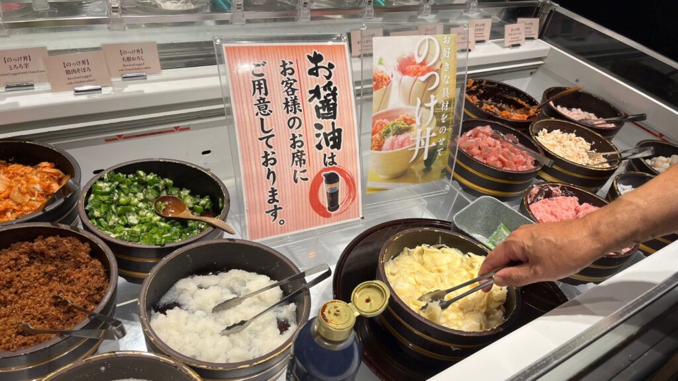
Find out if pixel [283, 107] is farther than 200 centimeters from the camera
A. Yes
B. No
B. No
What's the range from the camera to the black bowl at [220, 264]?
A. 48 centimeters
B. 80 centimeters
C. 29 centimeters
B. 80 centimeters
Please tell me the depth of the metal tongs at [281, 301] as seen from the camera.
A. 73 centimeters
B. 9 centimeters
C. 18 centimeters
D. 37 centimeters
A. 73 centimeters
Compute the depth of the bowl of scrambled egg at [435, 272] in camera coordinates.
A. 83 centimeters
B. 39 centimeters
A. 83 centimeters
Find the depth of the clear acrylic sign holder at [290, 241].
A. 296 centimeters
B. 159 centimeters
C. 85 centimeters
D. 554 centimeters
C. 85 centimeters
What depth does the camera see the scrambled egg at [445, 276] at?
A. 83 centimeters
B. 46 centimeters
A. 83 centimeters
